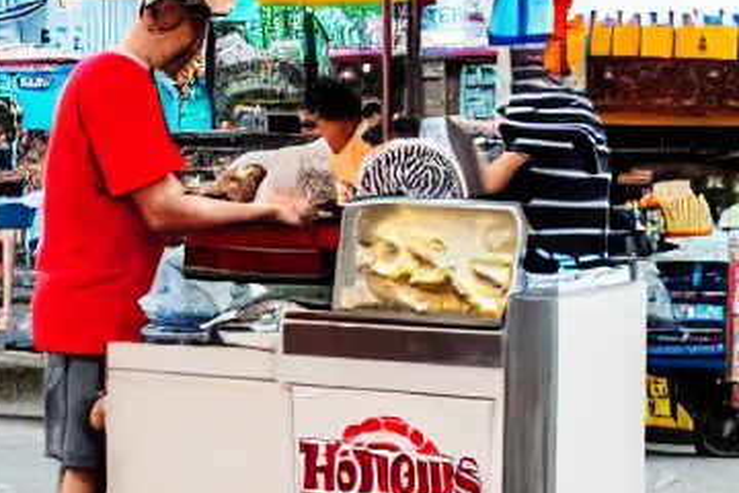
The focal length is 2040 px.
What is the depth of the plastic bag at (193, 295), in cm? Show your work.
Endpoints: (166, 251), (257, 296)
True size ≈ 27.8 cm
Size in the image = √((257 - 166)² + (296 - 251)²) = 102 px
Depth = focal length · true size / size in the image = 2040 · 27.8 / 102 = 556.0 cm
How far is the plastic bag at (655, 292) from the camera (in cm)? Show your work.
Endpoints: (647, 259), (663, 326)
True size ≈ 32.7 cm
Size in the image = √((663 - 647)² + (326 - 259)²) = 69 px
Depth = focal length · true size / size in the image = 2040 · 32.7 / 69 = 966.8 cm
